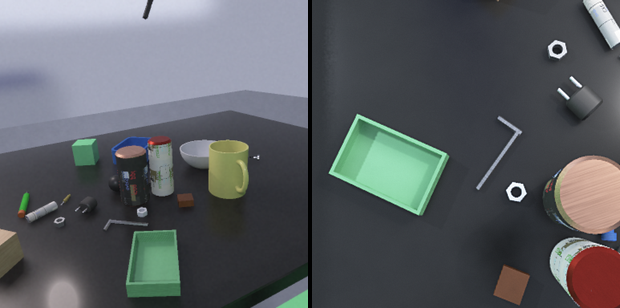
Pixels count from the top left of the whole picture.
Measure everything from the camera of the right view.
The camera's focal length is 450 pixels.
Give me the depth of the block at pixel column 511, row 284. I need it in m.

0.471 meters.

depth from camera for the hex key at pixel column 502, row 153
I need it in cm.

49.9 centimeters.

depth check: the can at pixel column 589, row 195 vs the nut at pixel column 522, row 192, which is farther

The nut.

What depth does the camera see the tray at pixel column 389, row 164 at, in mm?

511 millimeters.

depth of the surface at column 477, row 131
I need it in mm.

511 millimeters.

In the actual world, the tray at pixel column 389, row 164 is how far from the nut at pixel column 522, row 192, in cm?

15.5 centimeters.

